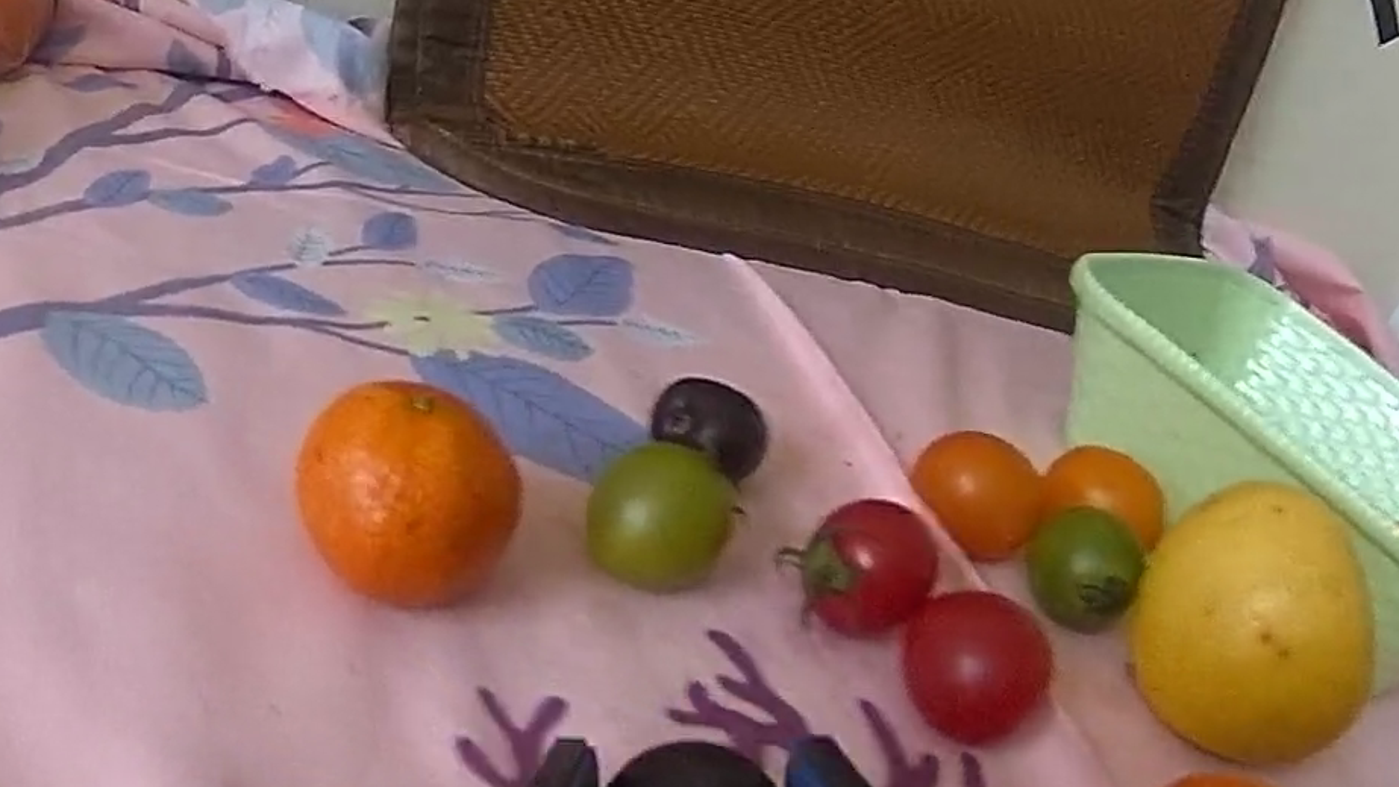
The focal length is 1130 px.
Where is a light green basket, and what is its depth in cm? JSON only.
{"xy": [1190, 381], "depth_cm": 28.4}
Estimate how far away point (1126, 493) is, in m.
0.277
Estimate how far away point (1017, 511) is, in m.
0.260
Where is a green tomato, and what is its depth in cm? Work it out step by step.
Position in the image: (660, 510)
Edges: (625, 583), (692, 450)
Span in the image = √((692 − 625)² + (583 − 450)²) = 149 px
Physical span ≈ 2.8 cm
Distance = focal length × physical span ÷ span in the image = 1130 × 2.8 ÷ 149 = 21.2 cm
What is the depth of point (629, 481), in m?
0.211
